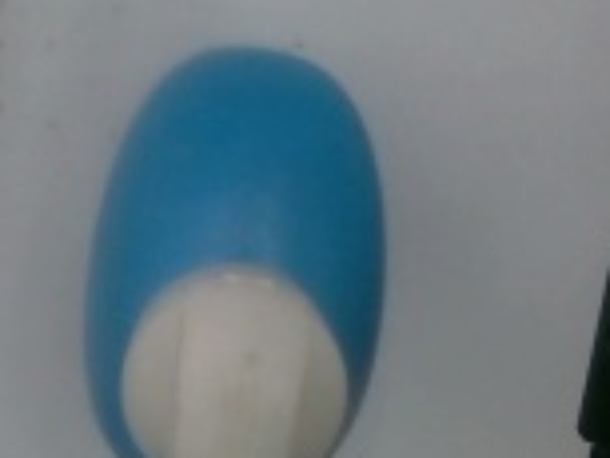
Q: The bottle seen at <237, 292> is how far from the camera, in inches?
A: 5.0 in.
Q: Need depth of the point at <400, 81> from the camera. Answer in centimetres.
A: 30.7 cm.
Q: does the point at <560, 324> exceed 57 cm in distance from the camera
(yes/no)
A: No.
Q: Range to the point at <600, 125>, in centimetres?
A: 31.9 cm.
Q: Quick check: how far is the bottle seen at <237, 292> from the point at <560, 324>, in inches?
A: 9.0 in.
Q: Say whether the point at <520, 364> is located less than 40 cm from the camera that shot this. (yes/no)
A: Yes.
